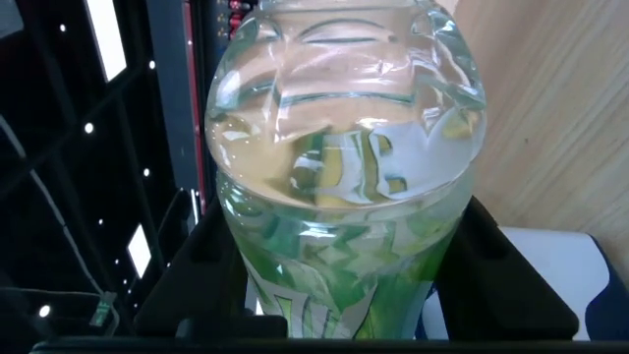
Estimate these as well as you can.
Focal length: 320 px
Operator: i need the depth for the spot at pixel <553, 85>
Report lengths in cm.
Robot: 20.1 cm
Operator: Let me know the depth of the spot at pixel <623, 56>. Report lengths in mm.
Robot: 160 mm
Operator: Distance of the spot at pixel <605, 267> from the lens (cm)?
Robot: 14.5 cm
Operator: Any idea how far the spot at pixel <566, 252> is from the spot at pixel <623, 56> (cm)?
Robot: 10.4 cm
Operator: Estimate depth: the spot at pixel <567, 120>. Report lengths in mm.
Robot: 189 mm
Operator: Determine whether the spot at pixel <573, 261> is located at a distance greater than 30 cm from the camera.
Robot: nope
